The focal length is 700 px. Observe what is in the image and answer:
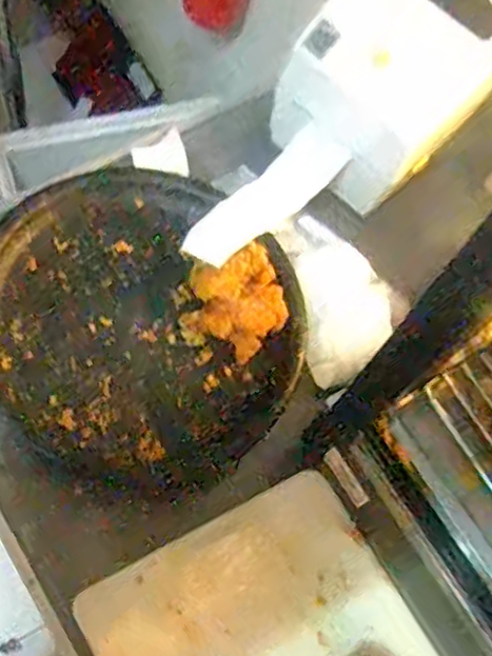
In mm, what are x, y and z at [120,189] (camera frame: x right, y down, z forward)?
(-142, -149, 806)

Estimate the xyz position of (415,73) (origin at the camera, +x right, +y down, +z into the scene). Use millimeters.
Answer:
(164, -247, 803)

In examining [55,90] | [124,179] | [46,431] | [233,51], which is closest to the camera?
[46,431]

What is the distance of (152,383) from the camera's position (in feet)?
2.370

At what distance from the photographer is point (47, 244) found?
75.8 cm

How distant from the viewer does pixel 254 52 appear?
1.366 metres

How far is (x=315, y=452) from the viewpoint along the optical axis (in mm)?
704

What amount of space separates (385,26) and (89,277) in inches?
15.28

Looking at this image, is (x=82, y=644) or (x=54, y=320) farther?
(x=54, y=320)

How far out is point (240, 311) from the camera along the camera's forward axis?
2.474 feet

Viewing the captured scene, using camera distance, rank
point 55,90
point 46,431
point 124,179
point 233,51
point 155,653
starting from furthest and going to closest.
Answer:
point 55,90 → point 233,51 → point 124,179 → point 46,431 → point 155,653

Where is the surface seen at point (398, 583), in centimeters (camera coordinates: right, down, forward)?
(15.8, 26.4, 71.0)

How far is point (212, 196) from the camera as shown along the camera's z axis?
0.831 metres

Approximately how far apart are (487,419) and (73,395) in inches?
15.22

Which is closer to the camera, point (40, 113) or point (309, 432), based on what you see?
point (309, 432)

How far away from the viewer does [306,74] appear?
819 mm

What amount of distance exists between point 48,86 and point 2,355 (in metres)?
1.203

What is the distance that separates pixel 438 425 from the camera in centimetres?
65.3

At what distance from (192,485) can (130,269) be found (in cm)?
24.7

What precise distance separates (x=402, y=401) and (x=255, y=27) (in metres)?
0.900

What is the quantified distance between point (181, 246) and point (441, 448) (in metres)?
0.339

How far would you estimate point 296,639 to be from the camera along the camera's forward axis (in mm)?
647
